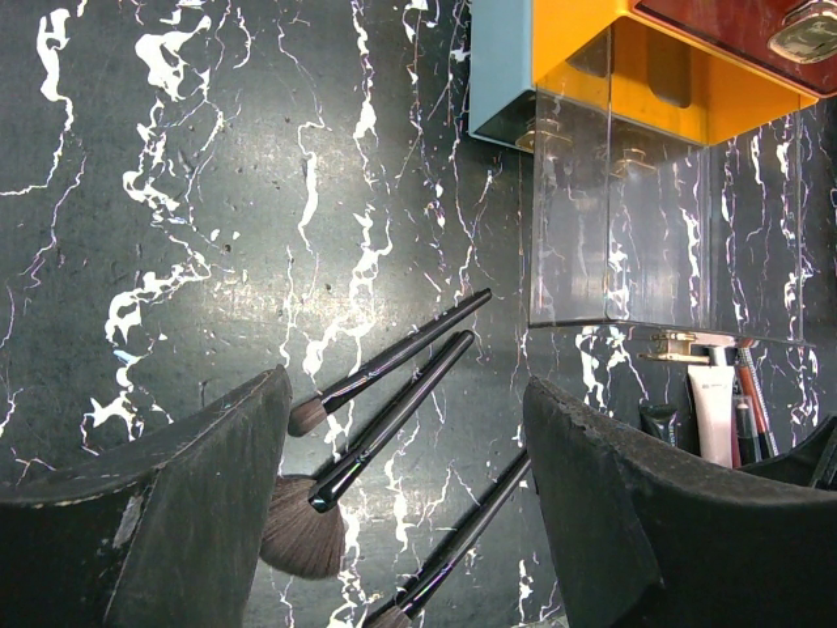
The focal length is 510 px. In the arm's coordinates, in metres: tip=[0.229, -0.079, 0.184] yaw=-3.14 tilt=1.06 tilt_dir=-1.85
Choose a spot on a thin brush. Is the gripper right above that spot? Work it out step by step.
Thin brush: at (309, 412)
Spot straight below the gripper: (279, 379)
Offset right in the image ~ 0.017 m
Offset up in the image ~ -0.019 m
Image right, in the arm's axes = (cos(yaw), sin(yaw)) = (cos(-3.14), sin(-3.14)) = (-1.000, -0.002)
Image up, in the arm's axes = (-sin(yaw), cos(yaw)) = (0.002, -1.000)
Move = offset right * image right + offset up * image up = 0.017 * (-1.000, -0.002) + (-0.019) * (0.002, -1.000) = (-0.017, 0.019) m
Target = tip + move = (0.229, -0.079) + (-0.017, 0.019) = (0.212, -0.060) m
Distance to move = sqrt((-0.017)**2 + 0.019**2) = 0.025 m
Lined up (within 0.02 m)? 0.025 >= 0.02, so no
